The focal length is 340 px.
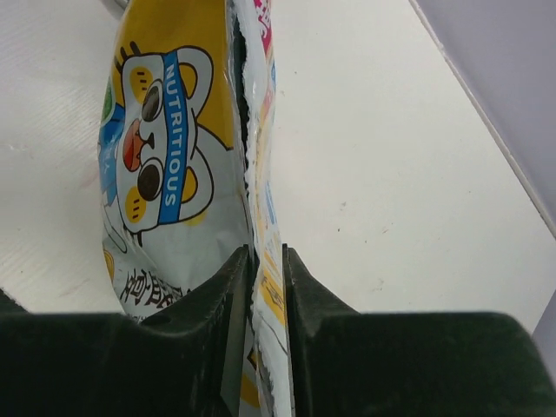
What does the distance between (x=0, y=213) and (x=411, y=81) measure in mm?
593

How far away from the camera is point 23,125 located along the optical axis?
0.347 m

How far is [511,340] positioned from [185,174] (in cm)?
18.5

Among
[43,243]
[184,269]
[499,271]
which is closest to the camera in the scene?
[184,269]

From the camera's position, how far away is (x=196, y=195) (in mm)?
193

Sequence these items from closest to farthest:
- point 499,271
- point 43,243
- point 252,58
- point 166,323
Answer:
point 166,323 → point 252,58 → point 43,243 → point 499,271

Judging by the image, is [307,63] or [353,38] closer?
[307,63]

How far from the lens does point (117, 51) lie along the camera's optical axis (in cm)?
22.0

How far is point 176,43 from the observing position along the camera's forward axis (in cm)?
19.7

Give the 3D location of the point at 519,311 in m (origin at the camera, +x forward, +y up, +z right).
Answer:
(0.642, -0.193, 0.455)

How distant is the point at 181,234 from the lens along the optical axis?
0.658 feet

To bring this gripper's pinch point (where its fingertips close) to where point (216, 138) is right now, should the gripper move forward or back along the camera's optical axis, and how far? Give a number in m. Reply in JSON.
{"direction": "forward", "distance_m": 0.037}

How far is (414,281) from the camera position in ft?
1.783

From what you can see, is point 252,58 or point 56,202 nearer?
point 252,58

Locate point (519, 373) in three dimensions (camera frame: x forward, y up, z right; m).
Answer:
(0.030, -0.015, 0.021)

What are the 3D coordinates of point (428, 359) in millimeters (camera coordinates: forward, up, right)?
(31, -14, 14)

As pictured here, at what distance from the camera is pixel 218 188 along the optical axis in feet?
0.608

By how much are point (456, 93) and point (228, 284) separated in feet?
2.140

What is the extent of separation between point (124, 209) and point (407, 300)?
1.491ft

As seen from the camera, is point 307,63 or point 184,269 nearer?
point 184,269

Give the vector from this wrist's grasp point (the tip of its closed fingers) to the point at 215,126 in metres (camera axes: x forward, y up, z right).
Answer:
(0.037, 0.065, -0.029)

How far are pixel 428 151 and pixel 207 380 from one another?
583 millimetres

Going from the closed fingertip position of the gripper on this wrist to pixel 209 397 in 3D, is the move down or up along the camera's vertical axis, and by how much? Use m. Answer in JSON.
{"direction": "down", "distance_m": 0.022}

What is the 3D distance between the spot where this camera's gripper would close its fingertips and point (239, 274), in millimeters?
28

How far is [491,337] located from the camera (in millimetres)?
32

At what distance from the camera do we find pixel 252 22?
159 millimetres

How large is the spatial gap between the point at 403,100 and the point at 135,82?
1.507 feet
